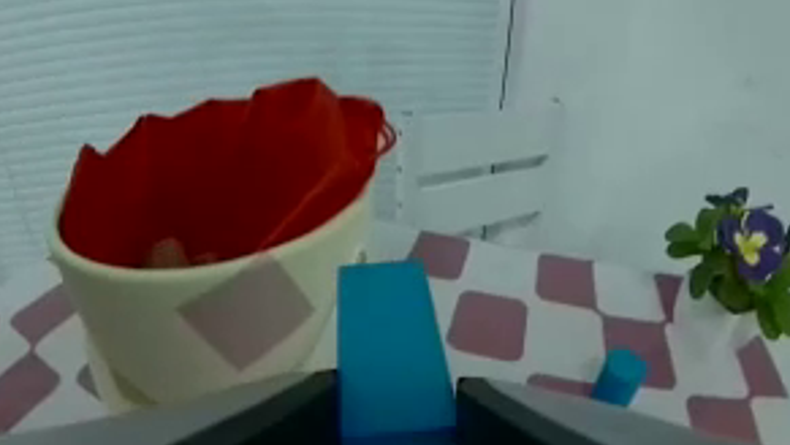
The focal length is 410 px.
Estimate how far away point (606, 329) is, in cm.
36.6
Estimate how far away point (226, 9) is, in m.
0.571
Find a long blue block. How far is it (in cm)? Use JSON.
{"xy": [392, 351], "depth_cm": 11.5}
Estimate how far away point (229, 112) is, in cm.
27.3
